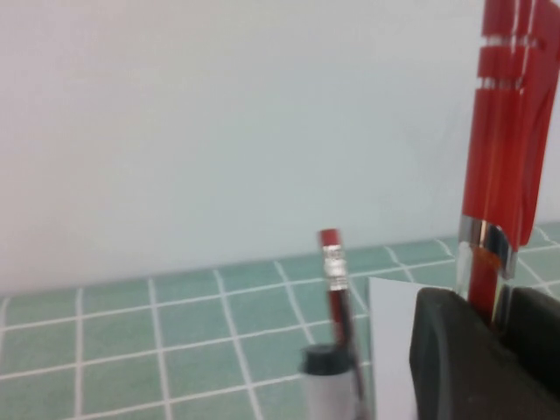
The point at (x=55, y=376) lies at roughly 31.9 centimeters from the camera.
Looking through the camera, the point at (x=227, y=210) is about 39.4 centimeters away.
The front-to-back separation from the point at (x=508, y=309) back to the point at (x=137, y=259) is 28.6 centimeters.
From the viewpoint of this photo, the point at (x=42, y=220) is 35.9 centimeters away.
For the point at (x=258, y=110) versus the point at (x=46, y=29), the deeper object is the point at (x=258, y=110).
